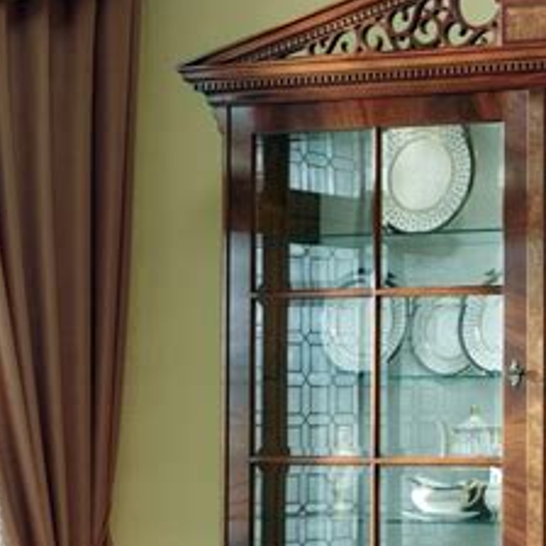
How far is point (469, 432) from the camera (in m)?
4.699
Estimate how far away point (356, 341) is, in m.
4.793
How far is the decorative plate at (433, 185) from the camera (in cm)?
472.7
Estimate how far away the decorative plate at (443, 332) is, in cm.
473.4
